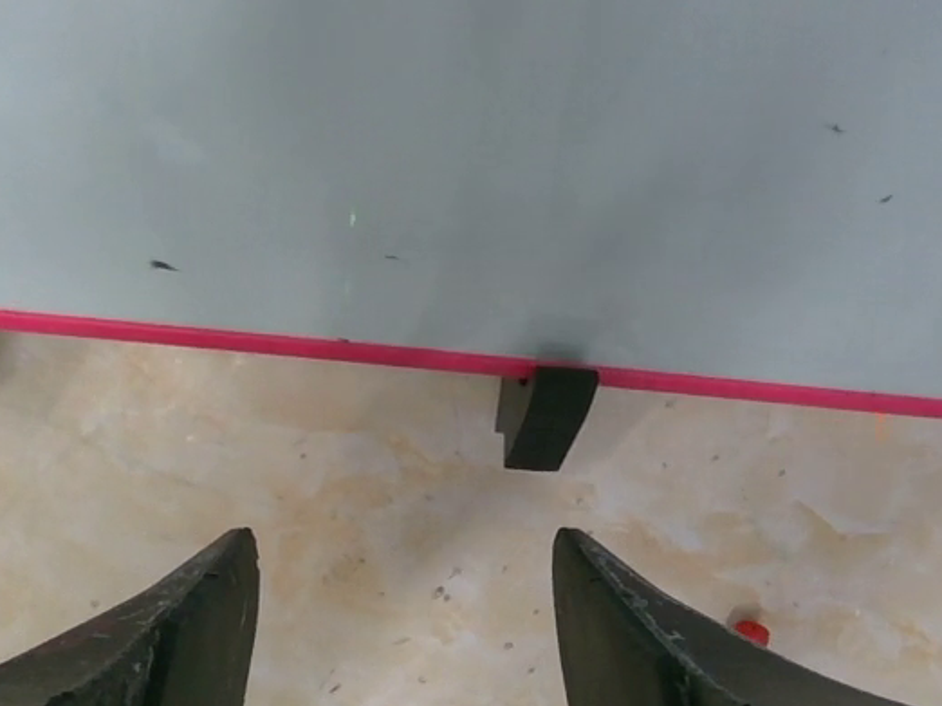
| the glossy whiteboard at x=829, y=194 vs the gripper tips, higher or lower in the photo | higher |
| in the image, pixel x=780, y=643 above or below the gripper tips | below |
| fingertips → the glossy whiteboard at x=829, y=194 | 95 mm |
